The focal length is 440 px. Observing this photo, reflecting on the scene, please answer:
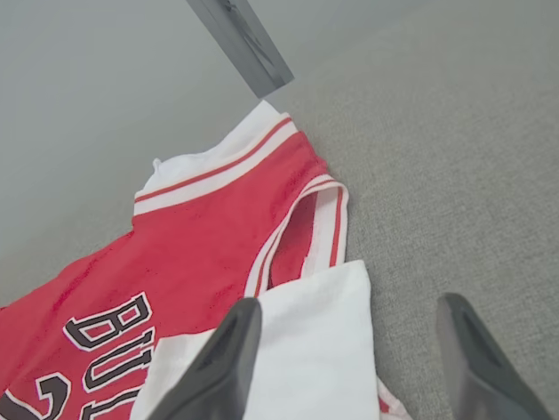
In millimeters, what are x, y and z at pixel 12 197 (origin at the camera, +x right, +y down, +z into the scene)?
(-475, -22, 858)

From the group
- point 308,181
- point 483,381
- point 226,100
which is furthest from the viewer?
point 226,100

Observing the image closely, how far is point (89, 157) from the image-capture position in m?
0.80

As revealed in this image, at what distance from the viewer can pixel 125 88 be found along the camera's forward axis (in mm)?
725

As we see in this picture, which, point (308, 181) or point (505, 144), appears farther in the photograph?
point (308, 181)

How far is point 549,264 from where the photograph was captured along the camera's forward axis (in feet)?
0.58

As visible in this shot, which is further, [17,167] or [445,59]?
[17,167]

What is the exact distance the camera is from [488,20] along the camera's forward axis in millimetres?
314

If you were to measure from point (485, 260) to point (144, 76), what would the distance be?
63.8cm

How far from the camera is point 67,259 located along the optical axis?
435mm

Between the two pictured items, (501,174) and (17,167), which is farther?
(17,167)

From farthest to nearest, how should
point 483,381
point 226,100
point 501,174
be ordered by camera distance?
point 226,100 → point 501,174 → point 483,381

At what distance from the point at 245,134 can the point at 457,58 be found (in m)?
0.16

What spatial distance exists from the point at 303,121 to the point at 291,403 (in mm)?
229

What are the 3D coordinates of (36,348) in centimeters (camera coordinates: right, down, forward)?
(-17.5, 10.1, 34.0)

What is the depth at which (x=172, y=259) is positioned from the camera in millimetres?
312

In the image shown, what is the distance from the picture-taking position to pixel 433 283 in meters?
0.20

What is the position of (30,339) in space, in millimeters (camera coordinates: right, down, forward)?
(-183, 96, 346)

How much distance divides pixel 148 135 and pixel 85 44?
159 mm

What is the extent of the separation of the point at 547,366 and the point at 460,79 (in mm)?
199

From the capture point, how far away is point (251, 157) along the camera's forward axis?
31.3cm

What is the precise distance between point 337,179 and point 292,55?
46.0cm

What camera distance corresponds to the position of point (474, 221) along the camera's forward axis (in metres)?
0.21
